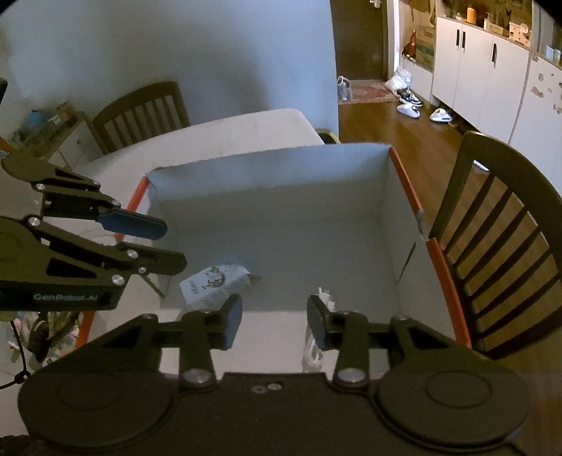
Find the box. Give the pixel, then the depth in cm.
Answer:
(274,175), 28.3 cm

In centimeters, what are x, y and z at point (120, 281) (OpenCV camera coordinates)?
(-7.8, 2.1, 11.5)

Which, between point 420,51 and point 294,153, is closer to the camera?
point 294,153

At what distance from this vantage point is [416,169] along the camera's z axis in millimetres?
1477

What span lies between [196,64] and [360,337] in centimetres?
125.7

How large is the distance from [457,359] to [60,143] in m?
1.368

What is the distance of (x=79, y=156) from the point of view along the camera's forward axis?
972 mm

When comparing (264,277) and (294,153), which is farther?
(264,277)

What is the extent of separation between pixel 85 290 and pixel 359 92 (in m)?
2.834

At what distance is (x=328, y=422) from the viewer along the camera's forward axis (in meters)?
0.042

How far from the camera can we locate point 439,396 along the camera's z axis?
1.65 inches

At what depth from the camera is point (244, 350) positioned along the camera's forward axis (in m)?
0.246

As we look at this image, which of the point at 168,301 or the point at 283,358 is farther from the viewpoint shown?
the point at 168,301

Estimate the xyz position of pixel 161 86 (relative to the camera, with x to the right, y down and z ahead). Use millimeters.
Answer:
(-512, -694, 950)

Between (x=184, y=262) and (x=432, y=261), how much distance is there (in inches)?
7.10

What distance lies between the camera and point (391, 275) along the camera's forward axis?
0.873 ft

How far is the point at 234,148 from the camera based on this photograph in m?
0.482

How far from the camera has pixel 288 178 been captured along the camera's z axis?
285mm
